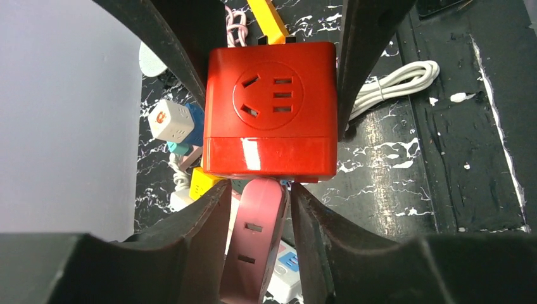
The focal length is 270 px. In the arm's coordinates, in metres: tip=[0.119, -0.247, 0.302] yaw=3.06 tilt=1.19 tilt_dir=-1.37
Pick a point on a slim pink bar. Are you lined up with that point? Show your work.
Slim pink bar: at (258, 228)
Spot straight below the gripper: (259, 187)
Gap right in the image ~ 0.020 m
Gap up in the image ~ -0.020 m
Image right, in the arm's axes = (cos(yaw), sin(yaw)) = (cos(3.06), sin(3.06)) = (-0.997, 0.082)
Image up, in the arm's axes = (-sin(yaw), cos(yaw)) = (-0.082, -0.997)
Move = gap right * image right + gap up * image up = 0.020 * (-0.997, 0.082) + (-0.020) * (-0.082, -0.997) = (-0.018, 0.022) m
Goal = tip + move = (0.119, -0.247) + (-0.018, 0.022) = (0.101, -0.225) m
Distance to move = sqrt((-0.018)**2 + 0.022**2) = 0.028 m
Lined up (within 0.02 m)? 0.028 >= 0.02, so no
